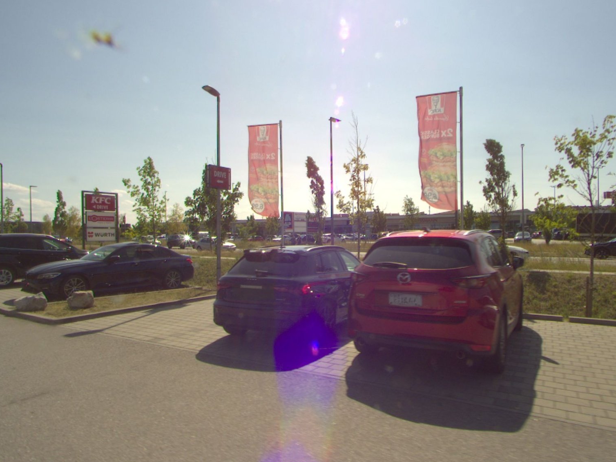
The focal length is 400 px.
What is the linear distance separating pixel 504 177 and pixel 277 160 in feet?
37.9

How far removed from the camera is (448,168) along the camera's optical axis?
45.4 ft

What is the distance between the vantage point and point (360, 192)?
48.6ft

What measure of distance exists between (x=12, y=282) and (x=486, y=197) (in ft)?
67.2

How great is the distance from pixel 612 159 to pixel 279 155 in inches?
473

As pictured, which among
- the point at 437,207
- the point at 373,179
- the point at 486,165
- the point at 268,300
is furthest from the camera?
the point at 486,165

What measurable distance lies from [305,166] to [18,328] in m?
20.5

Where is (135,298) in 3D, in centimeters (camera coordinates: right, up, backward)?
(-436, -164, -1024)

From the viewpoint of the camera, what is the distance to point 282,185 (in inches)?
691

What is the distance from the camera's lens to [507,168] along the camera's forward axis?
20.3 m

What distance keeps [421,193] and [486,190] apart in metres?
8.49

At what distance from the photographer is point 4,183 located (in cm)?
2635

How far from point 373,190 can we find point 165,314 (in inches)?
350

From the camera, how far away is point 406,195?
43.7 m

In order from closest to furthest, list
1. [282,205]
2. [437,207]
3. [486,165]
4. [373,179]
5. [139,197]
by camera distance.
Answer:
[437,207] < [373,179] < [282,205] < [486,165] < [139,197]

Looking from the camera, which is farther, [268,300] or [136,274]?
[136,274]

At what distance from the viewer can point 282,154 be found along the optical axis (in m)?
17.6

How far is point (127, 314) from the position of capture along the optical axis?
845 centimetres

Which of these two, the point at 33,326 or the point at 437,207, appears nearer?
the point at 33,326

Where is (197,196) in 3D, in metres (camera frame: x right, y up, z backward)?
(-4.81, 1.45, -17.66)

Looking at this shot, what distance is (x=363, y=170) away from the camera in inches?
599

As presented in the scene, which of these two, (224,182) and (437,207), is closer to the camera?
(224,182)

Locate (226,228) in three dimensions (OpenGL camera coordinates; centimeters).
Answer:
(-374, 10, -1861)
